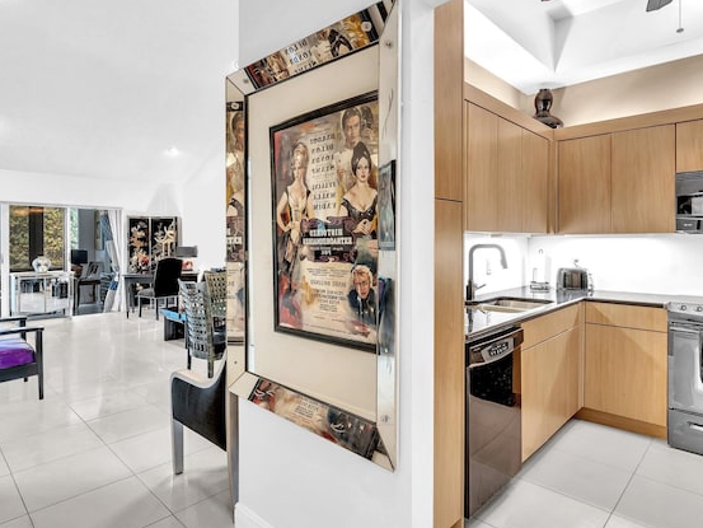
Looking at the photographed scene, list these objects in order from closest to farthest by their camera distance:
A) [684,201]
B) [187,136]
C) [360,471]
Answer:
[360,471]
[684,201]
[187,136]

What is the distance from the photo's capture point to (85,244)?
325 inches

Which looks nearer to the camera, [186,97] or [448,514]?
[448,514]

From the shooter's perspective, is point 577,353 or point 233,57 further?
point 233,57

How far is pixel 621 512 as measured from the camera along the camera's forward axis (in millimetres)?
2267

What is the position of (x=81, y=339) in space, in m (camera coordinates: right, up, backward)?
(-3.78, -1.05, -6.07)

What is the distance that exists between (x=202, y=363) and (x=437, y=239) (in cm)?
410

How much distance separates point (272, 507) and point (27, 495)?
1.48 m

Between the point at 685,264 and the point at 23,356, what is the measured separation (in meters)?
5.40

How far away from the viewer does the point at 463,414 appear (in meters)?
2.03

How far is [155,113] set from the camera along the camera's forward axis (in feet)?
20.9

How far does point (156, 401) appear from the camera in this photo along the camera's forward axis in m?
3.75

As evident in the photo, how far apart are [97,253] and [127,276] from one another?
47.2 inches

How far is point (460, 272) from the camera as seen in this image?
1942mm

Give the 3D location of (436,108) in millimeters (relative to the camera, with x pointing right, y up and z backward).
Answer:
(341, 624, -1746)

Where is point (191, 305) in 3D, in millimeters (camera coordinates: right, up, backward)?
(-1569, -406, -4254)

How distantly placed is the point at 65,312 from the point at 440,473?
7.97m

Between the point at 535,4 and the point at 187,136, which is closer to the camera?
the point at 535,4

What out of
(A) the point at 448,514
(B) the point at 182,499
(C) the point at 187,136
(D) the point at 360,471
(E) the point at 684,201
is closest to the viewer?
(D) the point at 360,471

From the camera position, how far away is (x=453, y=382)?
6.33 ft

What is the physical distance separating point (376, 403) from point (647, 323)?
255cm

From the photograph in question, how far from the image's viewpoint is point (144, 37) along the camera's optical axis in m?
4.79

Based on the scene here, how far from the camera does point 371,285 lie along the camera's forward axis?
147 centimetres
